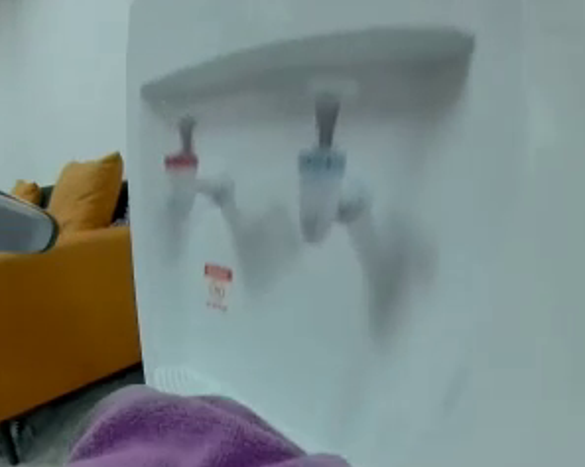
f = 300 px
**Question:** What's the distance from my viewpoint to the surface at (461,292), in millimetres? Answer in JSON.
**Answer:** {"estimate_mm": 188}

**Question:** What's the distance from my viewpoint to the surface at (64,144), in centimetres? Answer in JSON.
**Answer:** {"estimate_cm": 120.9}

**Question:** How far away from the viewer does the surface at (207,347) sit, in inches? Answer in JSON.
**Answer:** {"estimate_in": 12.4}

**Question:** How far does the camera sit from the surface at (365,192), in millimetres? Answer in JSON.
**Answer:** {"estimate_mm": 221}

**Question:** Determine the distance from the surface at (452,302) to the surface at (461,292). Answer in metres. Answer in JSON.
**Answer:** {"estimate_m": 0.009}

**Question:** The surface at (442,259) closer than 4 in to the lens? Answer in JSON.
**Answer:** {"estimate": false}

